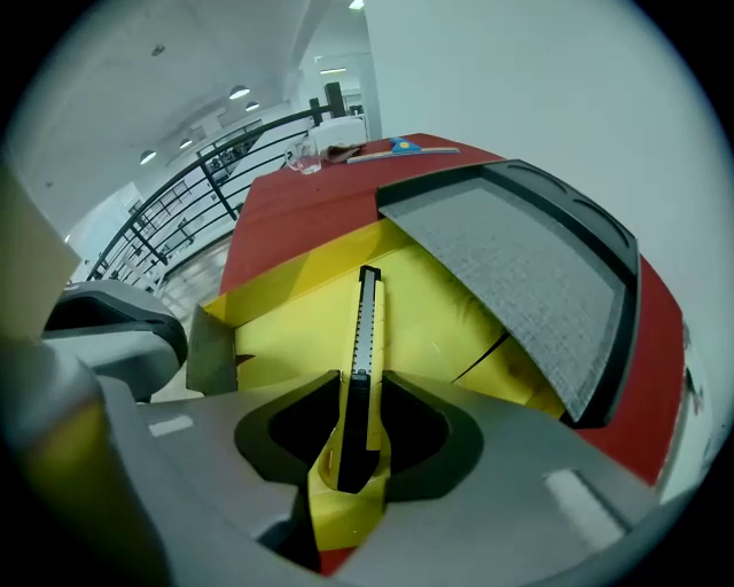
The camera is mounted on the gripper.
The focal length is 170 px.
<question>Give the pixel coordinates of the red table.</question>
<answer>[299, 201]</answer>
